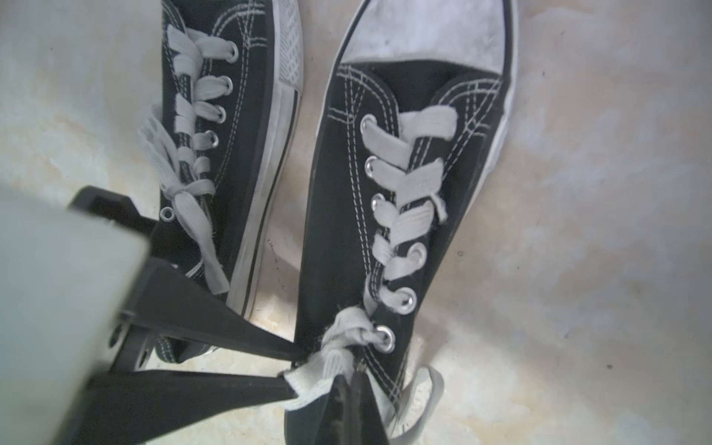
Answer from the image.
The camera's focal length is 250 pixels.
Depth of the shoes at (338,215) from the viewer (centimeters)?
Approximately 11.4 centimeters.
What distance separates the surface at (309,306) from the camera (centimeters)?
Its depth is about 12.0 centimeters.
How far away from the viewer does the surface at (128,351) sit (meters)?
0.080 meters, roughly.
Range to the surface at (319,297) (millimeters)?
Somewhere near 118 millimeters.
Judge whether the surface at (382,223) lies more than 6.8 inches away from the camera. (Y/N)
N
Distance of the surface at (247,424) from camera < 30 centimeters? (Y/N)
Y
